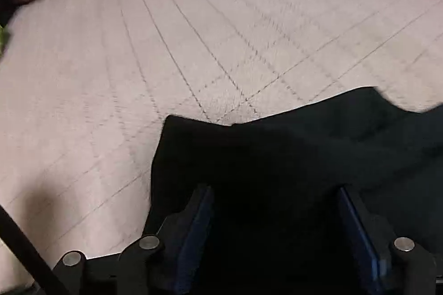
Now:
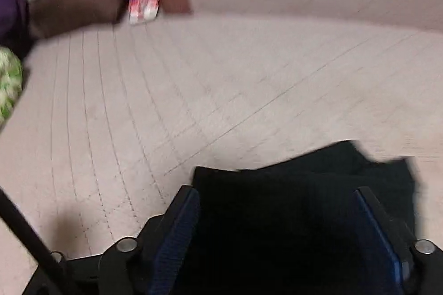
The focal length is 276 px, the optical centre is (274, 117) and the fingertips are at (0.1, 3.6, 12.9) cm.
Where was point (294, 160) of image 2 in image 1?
[304, 110]
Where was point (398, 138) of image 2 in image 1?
[422, 90]
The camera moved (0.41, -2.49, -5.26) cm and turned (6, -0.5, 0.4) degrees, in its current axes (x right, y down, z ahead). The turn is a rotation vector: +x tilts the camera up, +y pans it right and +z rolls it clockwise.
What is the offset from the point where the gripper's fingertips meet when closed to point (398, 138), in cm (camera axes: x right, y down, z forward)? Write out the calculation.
In image 1: (422, 90)
Lens distortion: too large to triangulate
Depth by eye ≈ 28.1 cm
Right of the camera ≈ 13.6 cm
Down from the camera ≈ 2.4 cm
Offset = (right, down, depth) - fingertips = (13.6, 2.4, 28.1) - (0.1, 3.6, 12.9) = (13.5, -1.2, 15.2) cm
Would the fingertips close on that exact spot? no
